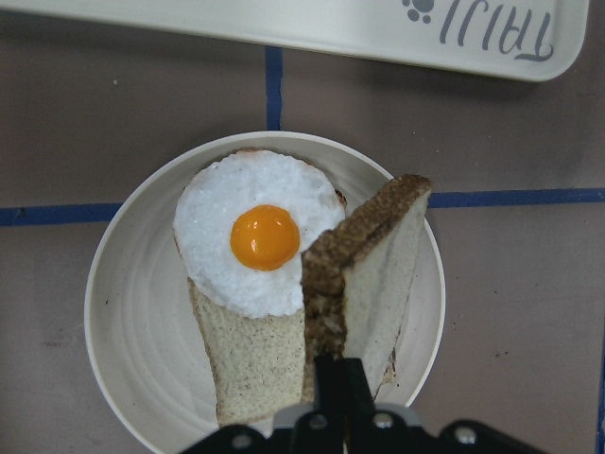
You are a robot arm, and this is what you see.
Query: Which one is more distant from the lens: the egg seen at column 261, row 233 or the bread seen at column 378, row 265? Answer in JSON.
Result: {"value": "egg"}
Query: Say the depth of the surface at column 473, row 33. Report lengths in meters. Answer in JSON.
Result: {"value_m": 0.272}
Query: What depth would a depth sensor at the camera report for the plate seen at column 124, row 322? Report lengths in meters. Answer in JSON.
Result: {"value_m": 0.236}
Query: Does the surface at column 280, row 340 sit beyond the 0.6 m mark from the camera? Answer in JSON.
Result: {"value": false}
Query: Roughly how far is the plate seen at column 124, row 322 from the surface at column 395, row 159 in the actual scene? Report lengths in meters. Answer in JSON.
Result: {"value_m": 0.183}
